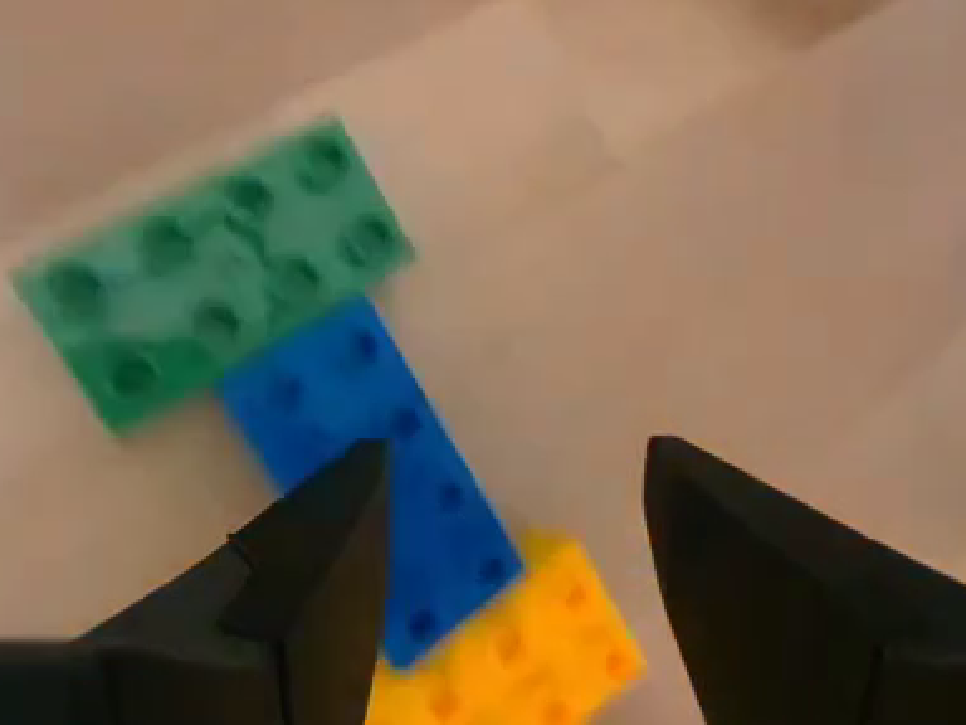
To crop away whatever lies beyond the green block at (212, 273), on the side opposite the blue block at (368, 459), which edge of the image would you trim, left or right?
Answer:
Left.
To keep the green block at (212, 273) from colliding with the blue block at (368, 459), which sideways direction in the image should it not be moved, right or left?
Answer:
Right.
